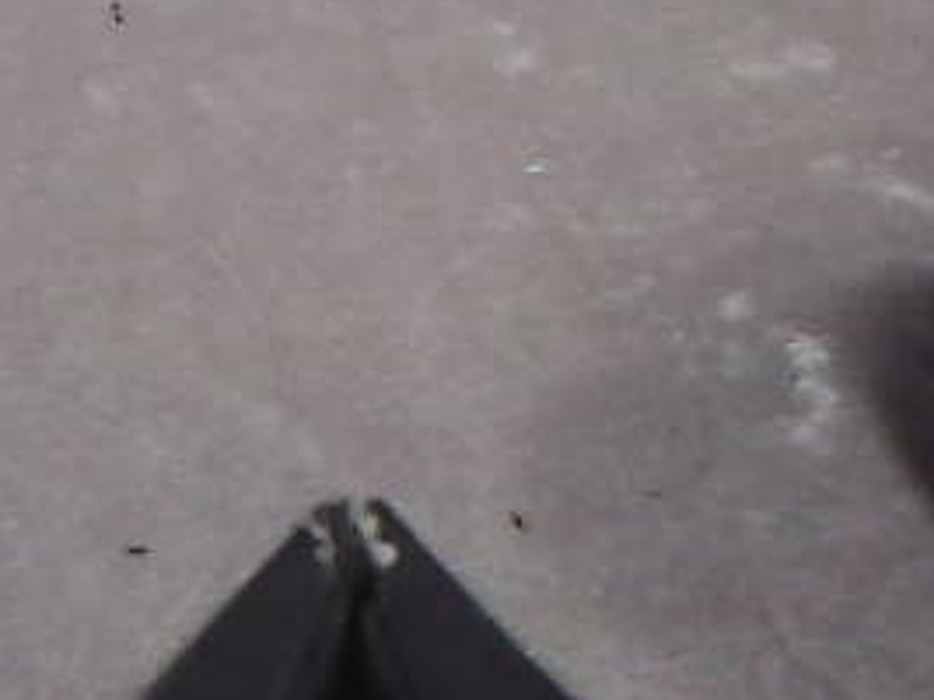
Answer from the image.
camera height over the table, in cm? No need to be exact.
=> 22
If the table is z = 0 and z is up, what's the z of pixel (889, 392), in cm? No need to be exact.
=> 0
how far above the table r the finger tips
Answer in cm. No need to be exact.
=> 12
